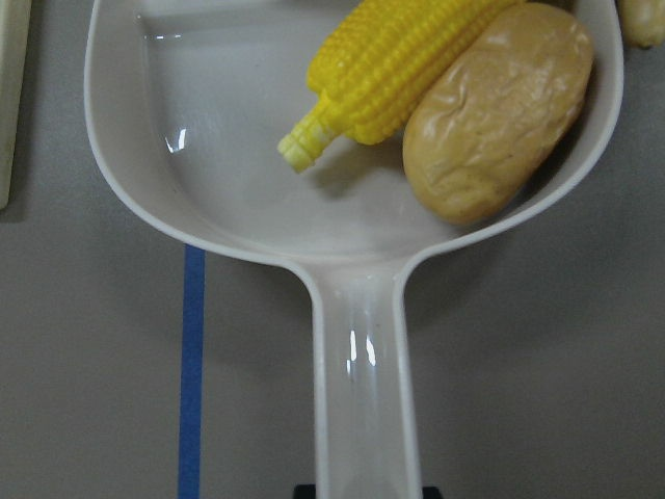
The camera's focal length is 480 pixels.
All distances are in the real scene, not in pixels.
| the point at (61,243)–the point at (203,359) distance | 9.3 centimeters. |
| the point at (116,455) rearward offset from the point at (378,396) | 6.6 centimeters. |
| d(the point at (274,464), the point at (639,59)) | 25.6 centimeters. |
